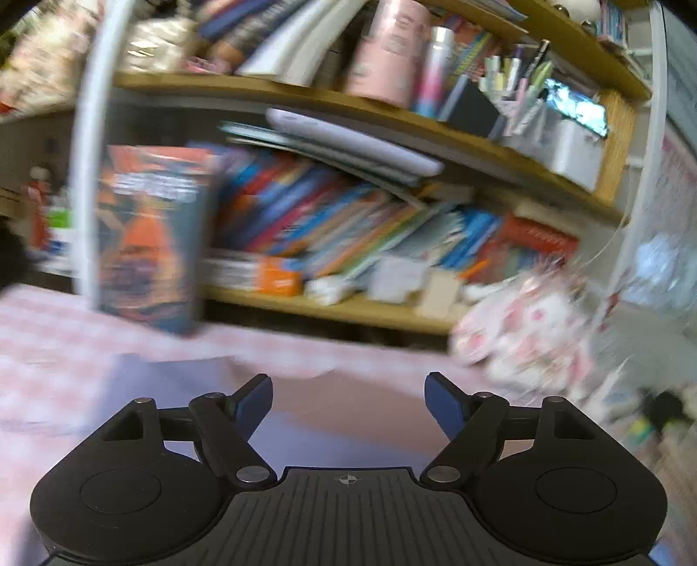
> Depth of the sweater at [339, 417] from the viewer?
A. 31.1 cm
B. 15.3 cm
A
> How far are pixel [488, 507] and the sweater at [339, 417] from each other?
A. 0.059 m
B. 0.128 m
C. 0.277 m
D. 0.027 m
C
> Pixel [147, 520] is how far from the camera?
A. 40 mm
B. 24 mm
A
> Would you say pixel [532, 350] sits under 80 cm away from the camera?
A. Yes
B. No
A
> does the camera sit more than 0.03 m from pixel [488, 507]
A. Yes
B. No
A
